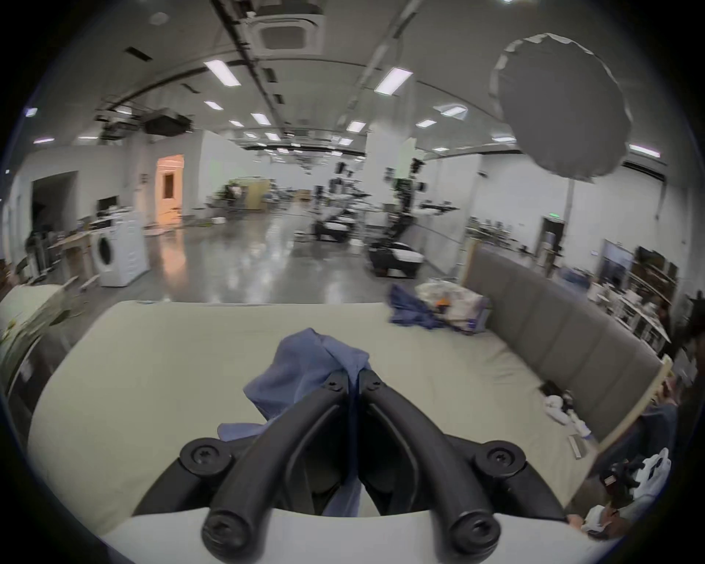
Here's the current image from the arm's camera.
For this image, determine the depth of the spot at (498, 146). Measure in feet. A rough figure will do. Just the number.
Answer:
18
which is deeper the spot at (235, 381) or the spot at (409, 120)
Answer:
spot at (409, 120)
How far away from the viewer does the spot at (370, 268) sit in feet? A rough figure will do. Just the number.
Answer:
9
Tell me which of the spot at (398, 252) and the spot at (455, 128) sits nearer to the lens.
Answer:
spot at (398, 252)
